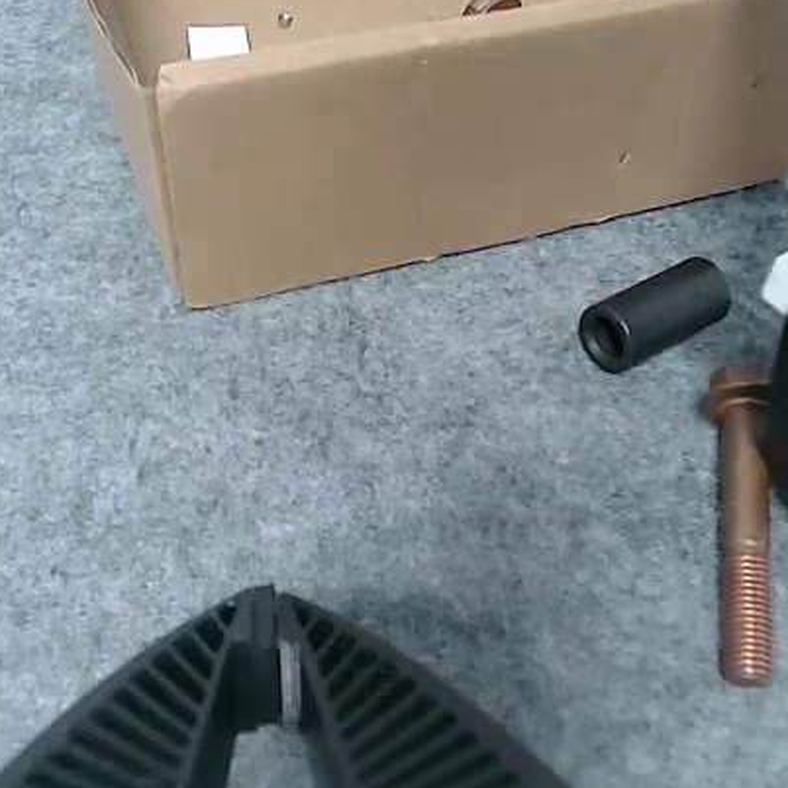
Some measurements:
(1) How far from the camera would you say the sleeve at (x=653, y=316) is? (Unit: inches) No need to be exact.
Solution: Its depth is about 8 inches.
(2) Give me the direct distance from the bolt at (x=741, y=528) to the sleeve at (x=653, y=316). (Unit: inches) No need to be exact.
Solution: That's roughly 2 inches.
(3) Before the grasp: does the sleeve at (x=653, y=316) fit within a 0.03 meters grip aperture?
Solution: Yes.
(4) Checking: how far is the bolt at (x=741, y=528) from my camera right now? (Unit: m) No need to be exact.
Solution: The depth is 0.19 meters.
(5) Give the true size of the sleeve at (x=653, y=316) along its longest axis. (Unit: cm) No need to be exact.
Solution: 4 centimeters end to end.
